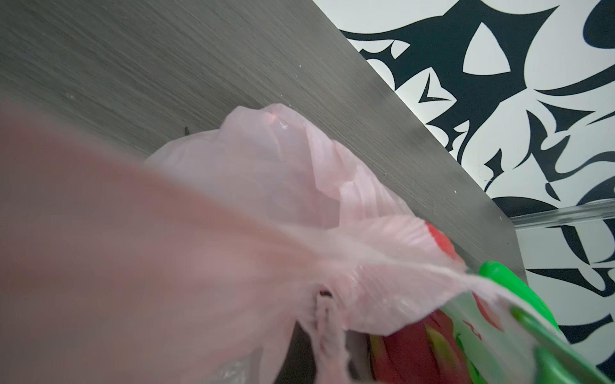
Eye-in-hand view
range to the spot at (564, 97): 44.4 centimeters
range to the spot at (306, 95): 29.8 centimeters
range to the spot at (240, 93): 23.4 centimeters
range to the spot at (148, 102): 17.7 centimeters
range to the spot at (136, 36): 18.6 centimeters
range to the spot at (111, 29): 17.6 centimeters
3D distance between the spot at (240, 93) and the spot at (149, 130): 9.7 centimeters
the spot at (149, 130) depth: 17.1 centimeters
